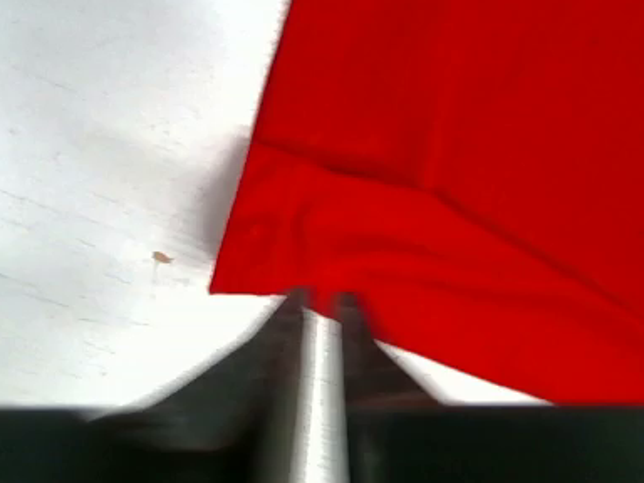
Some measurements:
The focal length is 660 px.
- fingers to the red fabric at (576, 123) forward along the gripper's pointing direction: 0.116 metres
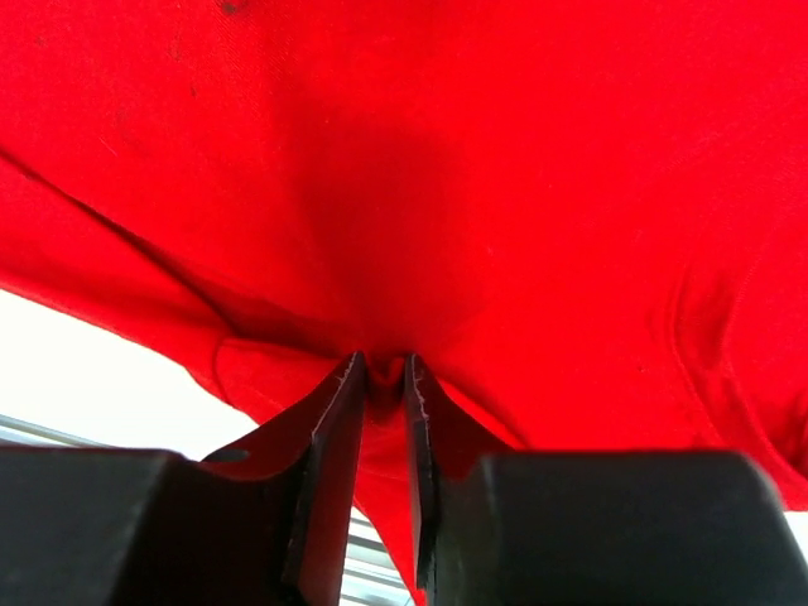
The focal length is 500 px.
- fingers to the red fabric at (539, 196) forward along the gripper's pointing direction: 0.034 metres
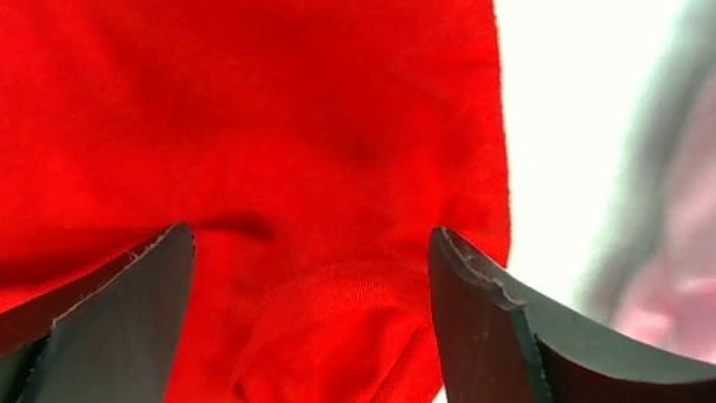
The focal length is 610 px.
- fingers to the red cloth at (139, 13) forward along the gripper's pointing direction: 0.055 metres
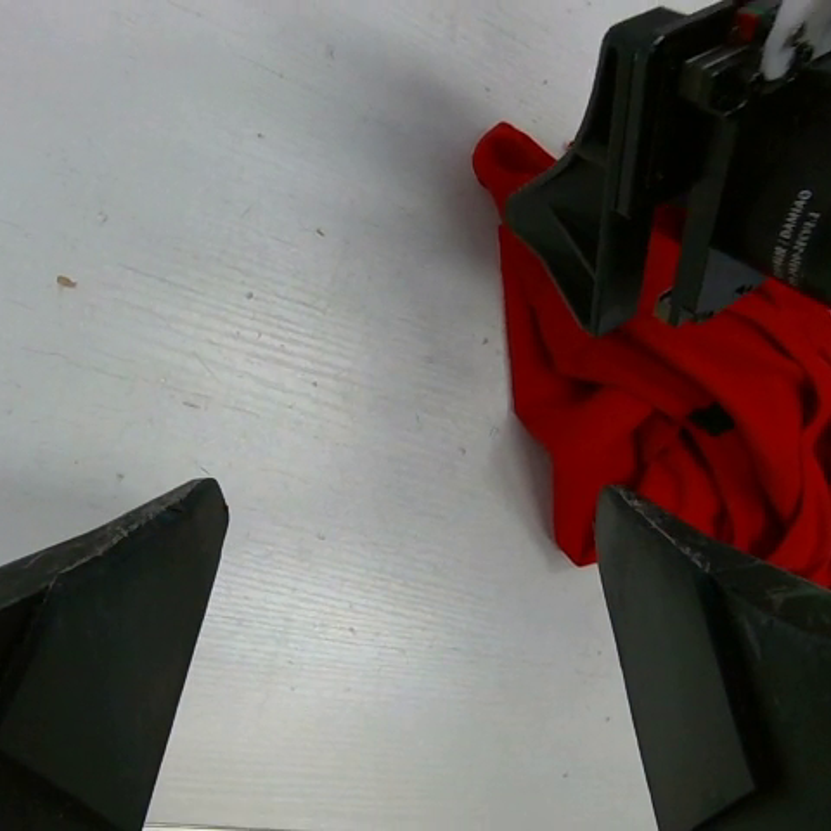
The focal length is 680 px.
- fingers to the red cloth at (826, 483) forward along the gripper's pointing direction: 0.140 metres
